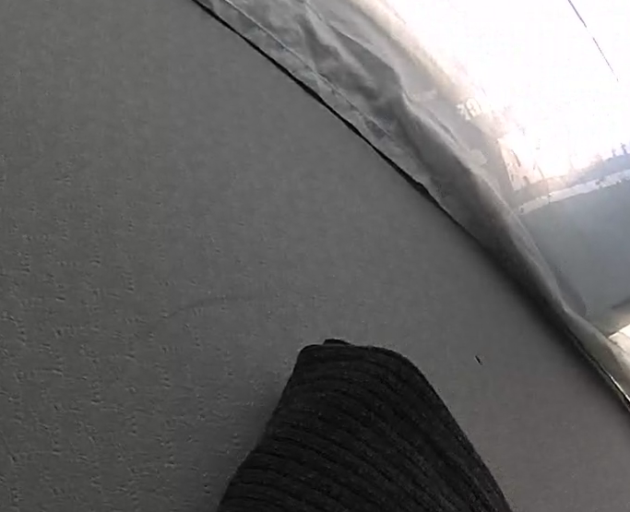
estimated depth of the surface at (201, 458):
189 mm
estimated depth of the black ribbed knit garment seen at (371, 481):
171 mm
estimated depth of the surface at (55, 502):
155 mm
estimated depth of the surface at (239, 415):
206 mm
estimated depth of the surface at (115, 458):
173 mm
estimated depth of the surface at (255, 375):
219 mm
